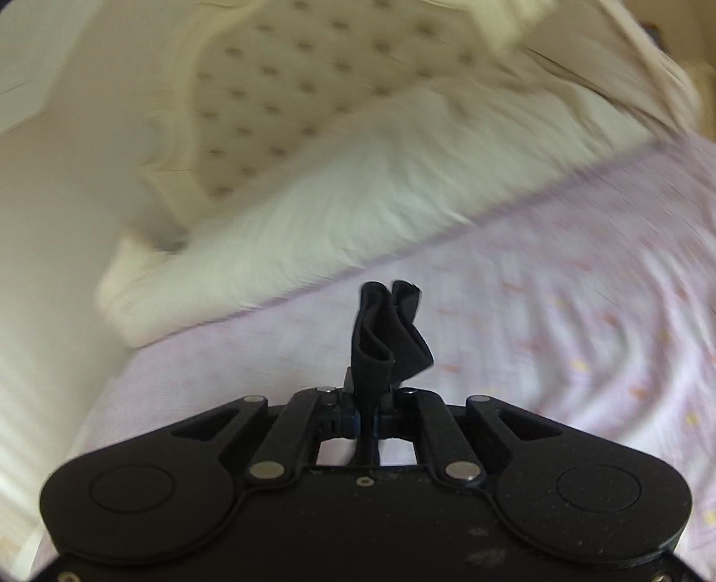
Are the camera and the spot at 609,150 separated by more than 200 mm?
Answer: yes
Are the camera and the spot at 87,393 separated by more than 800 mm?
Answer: yes
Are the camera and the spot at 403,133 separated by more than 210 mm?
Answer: yes
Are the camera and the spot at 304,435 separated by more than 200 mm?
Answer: no
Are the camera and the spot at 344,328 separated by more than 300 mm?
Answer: yes
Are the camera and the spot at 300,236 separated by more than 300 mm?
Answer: yes
